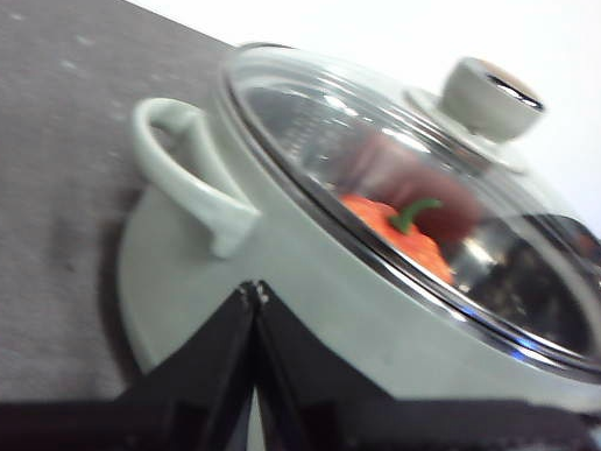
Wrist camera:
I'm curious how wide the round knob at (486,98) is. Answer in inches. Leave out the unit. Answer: 1.6
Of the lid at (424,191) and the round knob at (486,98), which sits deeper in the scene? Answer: lid
